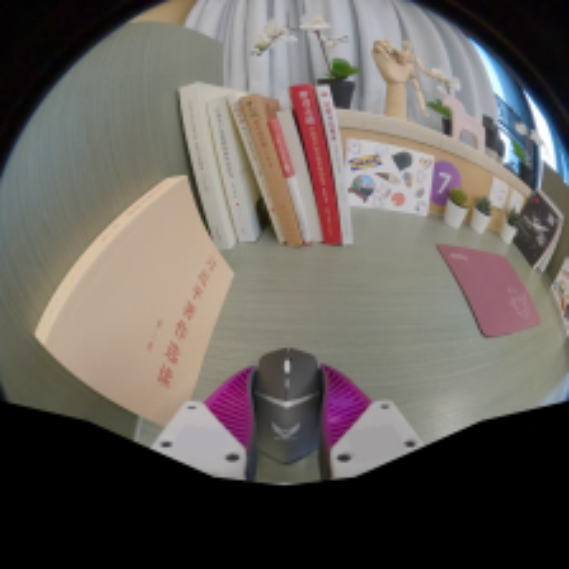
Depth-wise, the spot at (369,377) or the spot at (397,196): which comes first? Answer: The spot at (369,377) sits closer.
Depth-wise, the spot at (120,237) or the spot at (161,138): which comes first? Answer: The spot at (120,237) sits closer.
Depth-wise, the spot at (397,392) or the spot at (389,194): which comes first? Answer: The spot at (397,392) sits closer.
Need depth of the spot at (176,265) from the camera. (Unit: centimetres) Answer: The spot at (176,265) sits about 19.5 cm away.
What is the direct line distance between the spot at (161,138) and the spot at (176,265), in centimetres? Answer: They're about 15.1 cm apart.
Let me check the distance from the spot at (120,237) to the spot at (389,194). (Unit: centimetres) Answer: Roughly 48.4 cm.
